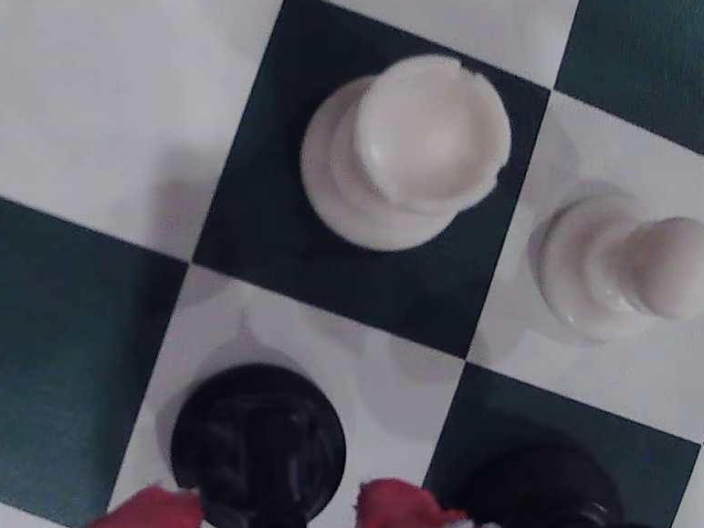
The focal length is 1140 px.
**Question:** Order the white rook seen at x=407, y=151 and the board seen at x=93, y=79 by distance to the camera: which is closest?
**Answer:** Of the white rook seen at x=407, y=151 and the board seen at x=93, y=79, the lower depth value goes to the white rook.

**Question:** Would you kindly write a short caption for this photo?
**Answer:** A robot's-eye view looks down on a few light and dark chess pieces during a game.

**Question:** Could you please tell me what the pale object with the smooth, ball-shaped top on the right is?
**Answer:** A white pawn

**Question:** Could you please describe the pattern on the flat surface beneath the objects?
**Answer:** It has a checkered pattern of alternating dark green and white squares.

